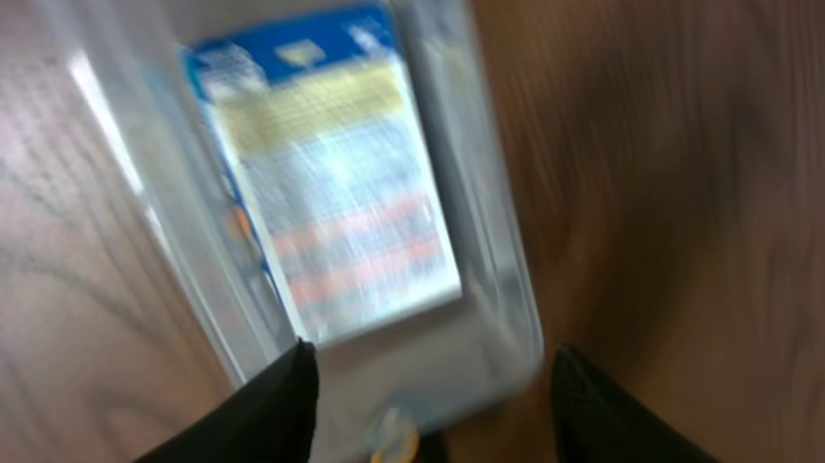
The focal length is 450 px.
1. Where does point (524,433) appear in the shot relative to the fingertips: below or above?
In the shot, point (524,433) is below the fingertips.
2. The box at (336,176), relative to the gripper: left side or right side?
For alignment with the box at (336,176), the direction of travel is left.
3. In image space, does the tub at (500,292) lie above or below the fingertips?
The tub at (500,292) appears above the fingertips in the shot.
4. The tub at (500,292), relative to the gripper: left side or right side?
For alignment with the tub at (500,292), the direction of travel is right.
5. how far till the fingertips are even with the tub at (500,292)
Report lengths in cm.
Along the tool axis, the tub at (500,292) sits beyond the tool tip by 19.3 centimeters.
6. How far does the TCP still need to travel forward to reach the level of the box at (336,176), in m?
Measured along the approach axis, the fingertips are short of the box at (336,176) by 0.151 meters.
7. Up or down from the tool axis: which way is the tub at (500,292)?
For pointing at the tub at (500,292), the required vertical shift in gripper coordinates is down.
